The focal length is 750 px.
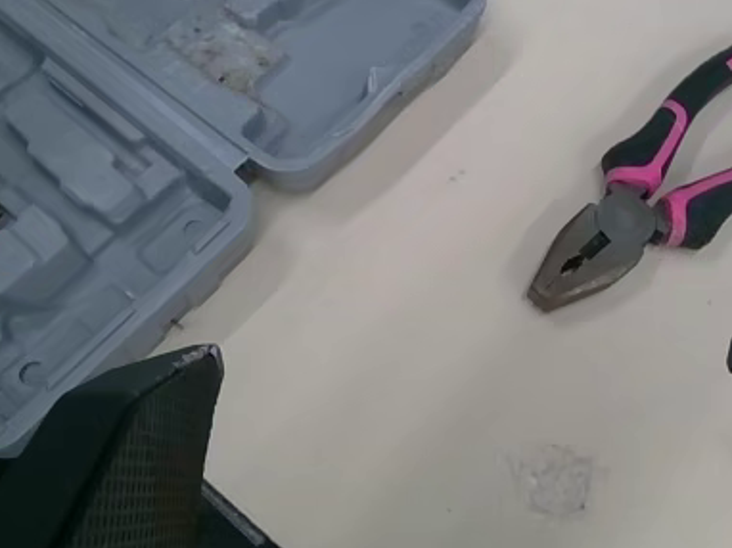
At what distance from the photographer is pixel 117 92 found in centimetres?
28.5

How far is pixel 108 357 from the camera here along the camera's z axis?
0.237 metres

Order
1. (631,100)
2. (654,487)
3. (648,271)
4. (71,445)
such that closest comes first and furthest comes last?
(71,445) < (654,487) < (648,271) < (631,100)

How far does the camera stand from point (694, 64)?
0.307 metres

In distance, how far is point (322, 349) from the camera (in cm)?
25.5

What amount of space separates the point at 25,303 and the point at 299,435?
0.102m

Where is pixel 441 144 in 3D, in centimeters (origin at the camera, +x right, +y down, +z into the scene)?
(3.0, -5.0, 29.0)

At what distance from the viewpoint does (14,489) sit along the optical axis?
0.066 m

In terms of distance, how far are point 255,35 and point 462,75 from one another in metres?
0.086

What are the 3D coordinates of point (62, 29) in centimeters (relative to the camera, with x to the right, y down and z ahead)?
(-12.1, -9.8, 30.6)

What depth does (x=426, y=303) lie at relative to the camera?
26.2cm

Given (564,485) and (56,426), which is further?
(564,485)

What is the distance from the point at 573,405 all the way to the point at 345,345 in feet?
0.260

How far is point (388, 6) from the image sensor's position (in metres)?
0.313

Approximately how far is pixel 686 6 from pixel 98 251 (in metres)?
0.265

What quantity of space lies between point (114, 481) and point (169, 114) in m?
0.234

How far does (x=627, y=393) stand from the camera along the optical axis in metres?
0.245

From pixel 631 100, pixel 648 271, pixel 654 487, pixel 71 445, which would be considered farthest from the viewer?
pixel 631 100

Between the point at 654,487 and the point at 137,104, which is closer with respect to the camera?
the point at 654,487

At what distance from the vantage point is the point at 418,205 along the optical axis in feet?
0.914

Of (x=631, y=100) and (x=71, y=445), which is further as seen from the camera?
(x=631, y=100)

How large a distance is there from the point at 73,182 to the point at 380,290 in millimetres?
115

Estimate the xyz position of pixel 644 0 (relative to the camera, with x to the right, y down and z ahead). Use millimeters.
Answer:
(123, -121, 324)
